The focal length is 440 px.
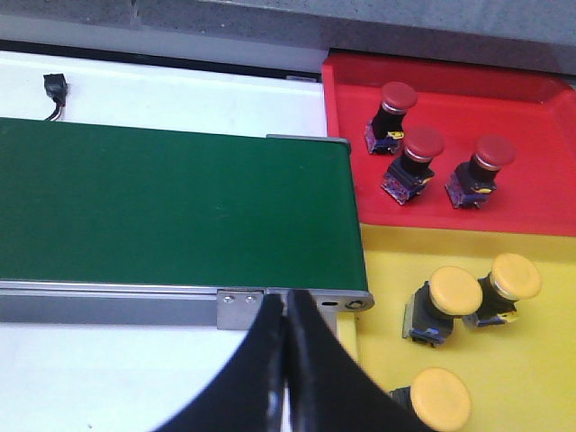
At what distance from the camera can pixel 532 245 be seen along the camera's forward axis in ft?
1.39

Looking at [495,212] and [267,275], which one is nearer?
[267,275]

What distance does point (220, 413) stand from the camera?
6.4 centimetres

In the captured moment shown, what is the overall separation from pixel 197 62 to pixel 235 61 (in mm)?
47

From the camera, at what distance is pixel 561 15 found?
1.752 ft

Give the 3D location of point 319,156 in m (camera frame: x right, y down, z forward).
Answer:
(0.031, -0.044, 0.392)

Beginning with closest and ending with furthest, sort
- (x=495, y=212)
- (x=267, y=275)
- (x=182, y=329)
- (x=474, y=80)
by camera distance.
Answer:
(x=267, y=275) → (x=182, y=329) → (x=495, y=212) → (x=474, y=80)

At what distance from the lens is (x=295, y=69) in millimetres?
560

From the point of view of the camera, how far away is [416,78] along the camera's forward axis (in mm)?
554

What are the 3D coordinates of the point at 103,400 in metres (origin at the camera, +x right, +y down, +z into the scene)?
(-0.131, 0.139, 0.321)

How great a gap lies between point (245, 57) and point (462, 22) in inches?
9.97

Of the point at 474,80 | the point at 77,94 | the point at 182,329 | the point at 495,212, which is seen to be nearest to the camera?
the point at 182,329

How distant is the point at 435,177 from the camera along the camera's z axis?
48.4 cm

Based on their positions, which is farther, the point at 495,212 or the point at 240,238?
the point at 495,212

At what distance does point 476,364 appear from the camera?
0.36m

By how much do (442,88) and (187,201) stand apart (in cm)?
37.9

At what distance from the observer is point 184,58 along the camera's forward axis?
54.7 centimetres

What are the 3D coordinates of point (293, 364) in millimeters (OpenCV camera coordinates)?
(2, 31, 87)

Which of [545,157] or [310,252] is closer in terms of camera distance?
[310,252]

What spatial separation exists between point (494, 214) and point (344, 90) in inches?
9.06

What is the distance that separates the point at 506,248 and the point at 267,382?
410 mm

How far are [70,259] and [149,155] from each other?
0.11 m

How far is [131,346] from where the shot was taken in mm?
346
